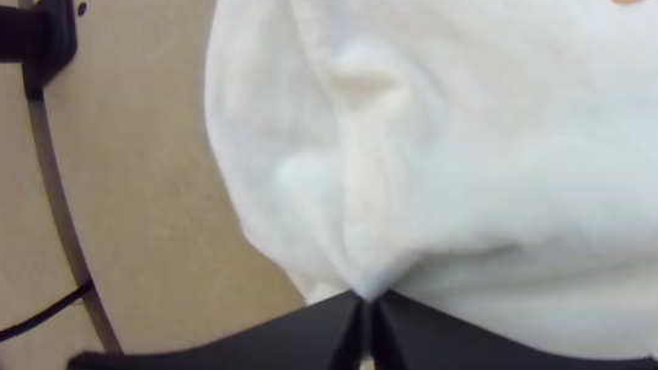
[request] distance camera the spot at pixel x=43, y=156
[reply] 190 mm
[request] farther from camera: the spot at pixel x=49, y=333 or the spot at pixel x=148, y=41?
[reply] the spot at pixel x=49, y=333
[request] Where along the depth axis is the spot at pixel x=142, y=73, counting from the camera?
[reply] 158 mm
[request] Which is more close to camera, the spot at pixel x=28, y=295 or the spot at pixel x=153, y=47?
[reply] the spot at pixel x=153, y=47
